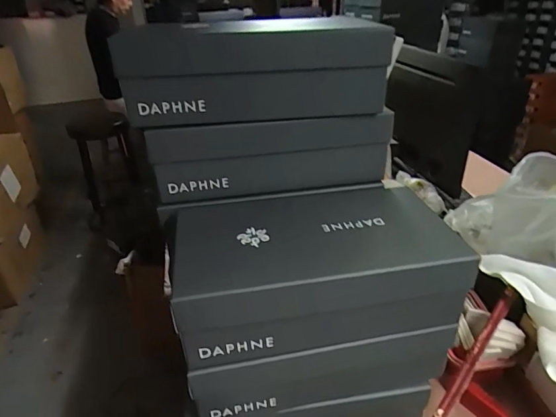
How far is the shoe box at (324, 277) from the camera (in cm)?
47.9
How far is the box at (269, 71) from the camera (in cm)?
52.0
